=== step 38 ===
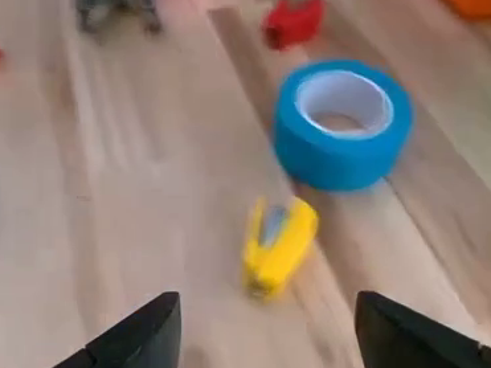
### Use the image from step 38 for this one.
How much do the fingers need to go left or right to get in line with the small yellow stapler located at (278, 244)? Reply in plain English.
Lining my fingers up with the small yellow stapler located at (278, 244) takes a sideways move of 0.2 in to the right.

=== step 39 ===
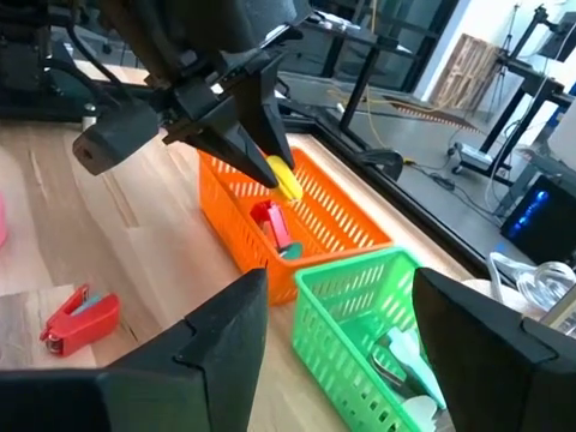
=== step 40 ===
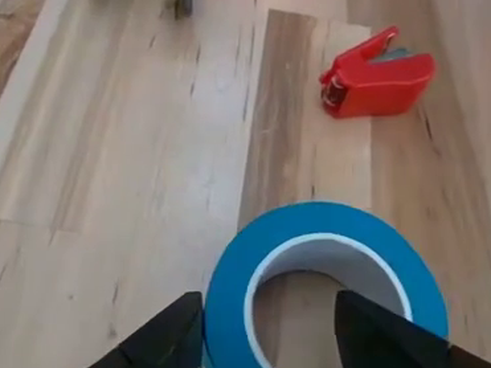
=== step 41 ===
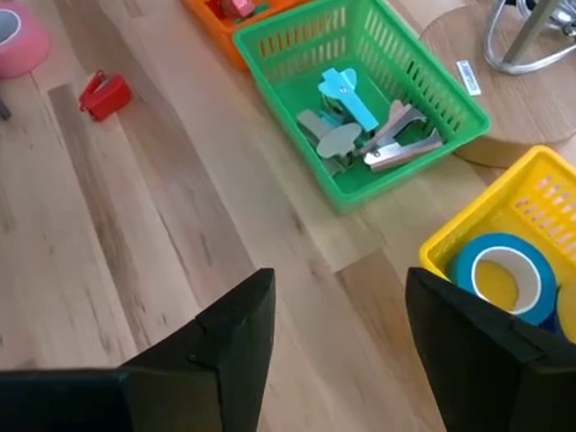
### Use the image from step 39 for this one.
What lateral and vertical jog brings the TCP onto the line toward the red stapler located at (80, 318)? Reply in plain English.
Lining the jaws up with the red stapler located at (80, 318) requires a translation of 5.3 in to the left and 2.7 in down.

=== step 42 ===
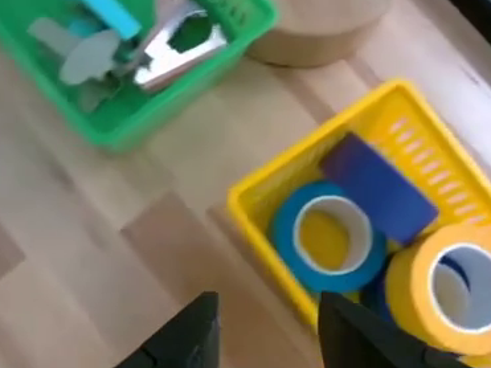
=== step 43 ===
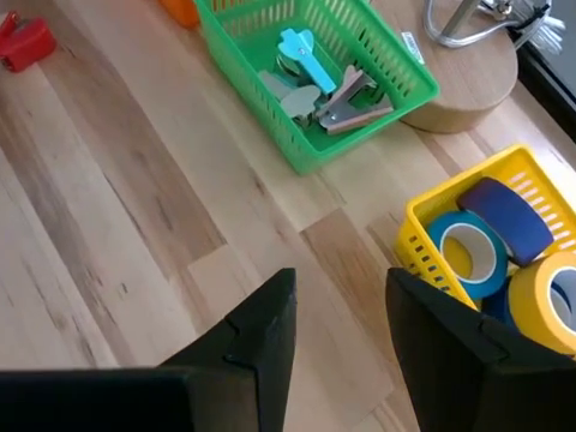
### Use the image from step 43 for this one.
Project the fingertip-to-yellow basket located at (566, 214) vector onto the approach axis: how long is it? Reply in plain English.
In the gripper's forward direction, the gap from the tips to the yellow basket located at (566, 214) measures 5.7 in.

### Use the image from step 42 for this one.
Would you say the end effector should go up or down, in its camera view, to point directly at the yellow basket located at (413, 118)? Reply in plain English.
To face the yellow basket located at (413, 118) head-on, the arm should shift in its camera frame up.

